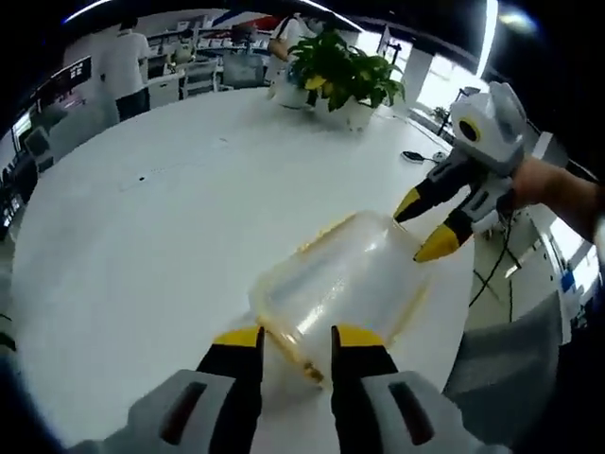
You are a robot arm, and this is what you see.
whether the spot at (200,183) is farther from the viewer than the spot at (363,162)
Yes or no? No
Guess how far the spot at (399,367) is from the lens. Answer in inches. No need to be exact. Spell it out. Seven inches
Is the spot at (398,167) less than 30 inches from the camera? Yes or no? Yes
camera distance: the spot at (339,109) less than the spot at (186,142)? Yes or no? No
